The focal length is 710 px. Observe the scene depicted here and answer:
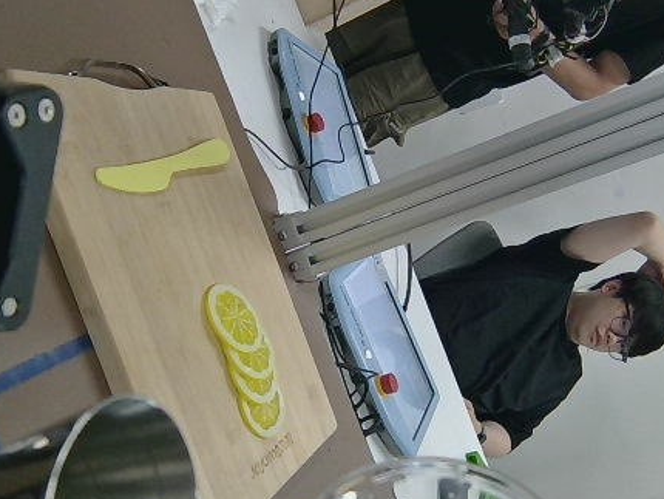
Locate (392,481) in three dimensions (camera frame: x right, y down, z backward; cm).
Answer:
(1.2, 4.7, -14.4)

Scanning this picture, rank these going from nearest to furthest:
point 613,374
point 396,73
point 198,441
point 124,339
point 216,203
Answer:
point 124,339 → point 198,441 → point 216,203 → point 396,73 → point 613,374

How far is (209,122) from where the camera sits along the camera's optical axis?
630 millimetres

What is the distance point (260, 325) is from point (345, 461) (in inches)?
7.53

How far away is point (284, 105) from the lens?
42.65 inches

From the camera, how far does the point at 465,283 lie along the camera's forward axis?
1.78 meters

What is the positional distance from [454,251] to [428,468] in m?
1.65

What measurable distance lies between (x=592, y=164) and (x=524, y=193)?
61 millimetres

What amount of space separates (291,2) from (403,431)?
76.8 centimetres

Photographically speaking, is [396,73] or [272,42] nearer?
[272,42]

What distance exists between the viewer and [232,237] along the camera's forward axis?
0.60 meters

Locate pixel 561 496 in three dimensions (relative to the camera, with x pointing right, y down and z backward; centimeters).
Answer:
(87.4, 94.3, -266.5)

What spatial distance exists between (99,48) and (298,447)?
351mm

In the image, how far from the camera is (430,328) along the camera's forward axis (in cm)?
138.2

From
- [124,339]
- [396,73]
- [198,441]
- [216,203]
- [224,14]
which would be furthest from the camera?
[396,73]

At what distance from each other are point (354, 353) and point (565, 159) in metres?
0.47

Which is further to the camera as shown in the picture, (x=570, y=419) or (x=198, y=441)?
(x=570, y=419)

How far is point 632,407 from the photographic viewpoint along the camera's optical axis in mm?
2515

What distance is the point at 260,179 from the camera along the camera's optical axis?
0.71m

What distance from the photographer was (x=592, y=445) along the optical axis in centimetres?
259.1

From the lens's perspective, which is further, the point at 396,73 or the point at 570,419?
the point at 570,419

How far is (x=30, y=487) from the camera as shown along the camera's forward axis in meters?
0.12

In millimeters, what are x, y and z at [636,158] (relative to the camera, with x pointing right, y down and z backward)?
(251, -75, -579)
